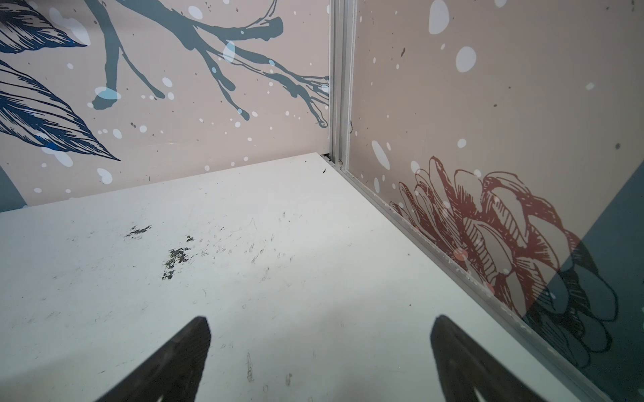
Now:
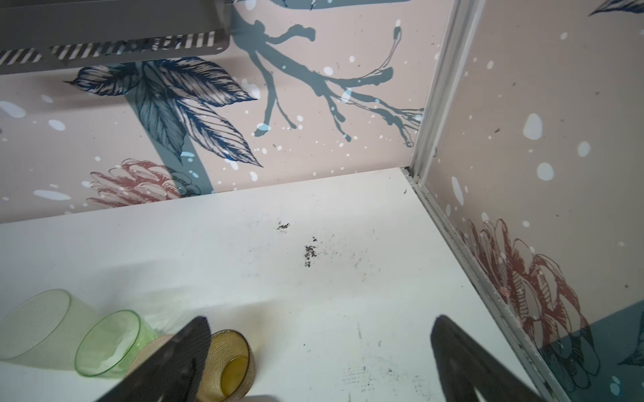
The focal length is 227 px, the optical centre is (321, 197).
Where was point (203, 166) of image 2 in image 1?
[0, 163]
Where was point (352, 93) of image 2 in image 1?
[237, 50]
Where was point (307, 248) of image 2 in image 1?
[173, 253]
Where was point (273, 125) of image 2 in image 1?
[124, 91]
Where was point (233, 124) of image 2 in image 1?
[48, 87]
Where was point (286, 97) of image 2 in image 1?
[138, 47]
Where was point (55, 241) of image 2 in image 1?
out of view
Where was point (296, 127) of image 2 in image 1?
[164, 95]
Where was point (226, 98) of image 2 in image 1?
[25, 40]
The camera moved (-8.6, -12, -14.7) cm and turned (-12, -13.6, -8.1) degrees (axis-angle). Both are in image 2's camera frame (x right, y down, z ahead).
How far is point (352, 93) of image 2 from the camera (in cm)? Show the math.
In image 1: (237, 50)
Lens distortion: small, but non-square pixels can throw off triangulation
Estimated depth ≈ 50.7 cm
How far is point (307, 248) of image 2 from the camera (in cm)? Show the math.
In image 1: (173, 253)
Lens distortion: small
Corrected for the turn = (173, 253) rotated by (12, 13.6, 8.1) degrees = (240, 186)
Shift in x = 240 − 307 = -67 px
Pixels from centre = 240 − 321 = -81 px
Depth = (focal length × move right − pixels from centre × move ahead) ÷ shift = (227 × (-8.6) − (-81) × (-14.7)) ÷ (-67) = (-1952.2 − 1190.7) ÷ (-67) = -3142.9 ÷ (-67) = 46.9 cm
